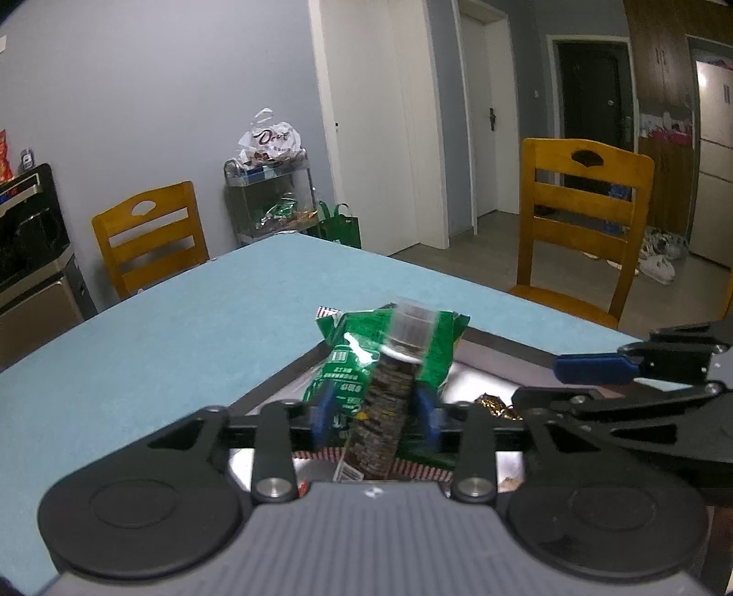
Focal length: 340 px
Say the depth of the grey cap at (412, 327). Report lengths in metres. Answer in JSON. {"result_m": 0.140}
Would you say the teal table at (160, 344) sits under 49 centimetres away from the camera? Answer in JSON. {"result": true}
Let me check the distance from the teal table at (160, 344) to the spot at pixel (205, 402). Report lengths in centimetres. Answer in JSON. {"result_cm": 14.6}
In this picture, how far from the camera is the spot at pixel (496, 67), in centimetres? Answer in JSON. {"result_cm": 236.5}
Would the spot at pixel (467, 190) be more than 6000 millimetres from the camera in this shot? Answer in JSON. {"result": false}
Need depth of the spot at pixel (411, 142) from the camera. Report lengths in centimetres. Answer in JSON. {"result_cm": 207.9}
